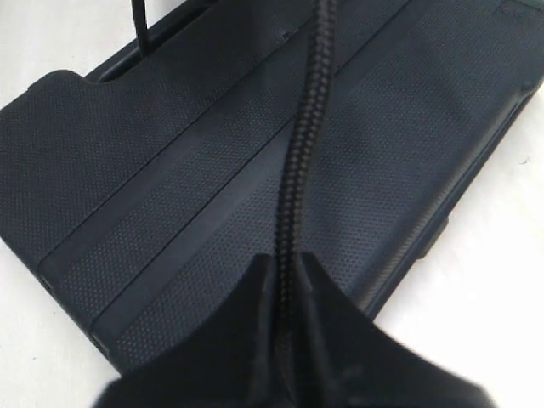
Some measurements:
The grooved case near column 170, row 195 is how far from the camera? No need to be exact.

18cm.

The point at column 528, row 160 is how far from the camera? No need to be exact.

24cm.

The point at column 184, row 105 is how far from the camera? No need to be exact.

20cm.

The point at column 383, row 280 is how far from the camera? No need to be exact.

16cm.

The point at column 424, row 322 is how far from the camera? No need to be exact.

20cm.

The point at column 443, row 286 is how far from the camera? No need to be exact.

21cm.

